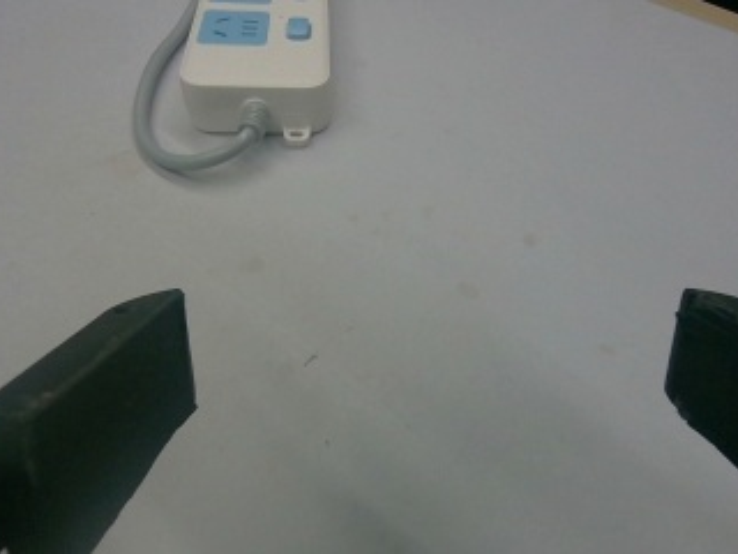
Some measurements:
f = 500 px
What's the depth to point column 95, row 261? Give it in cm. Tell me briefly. In camera coordinates, point column 95, row 261 has a depth of 20.5 centimeters.
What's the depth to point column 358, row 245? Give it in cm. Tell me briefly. In camera coordinates, point column 358, row 245 has a depth of 21.7 centimeters.
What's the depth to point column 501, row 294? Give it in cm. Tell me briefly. In camera coordinates, point column 501, row 294 has a depth of 20.5 centimeters.
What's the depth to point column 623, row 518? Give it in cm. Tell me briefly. In camera coordinates, point column 623, row 518 has a depth of 15.8 centimeters.
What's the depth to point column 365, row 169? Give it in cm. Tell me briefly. In camera coordinates, point column 365, row 169 has a depth of 24.4 centimeters.
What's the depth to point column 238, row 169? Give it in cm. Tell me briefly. In camera coordinates, point column 238, row 169 has a depth of 23.9 centimeters.
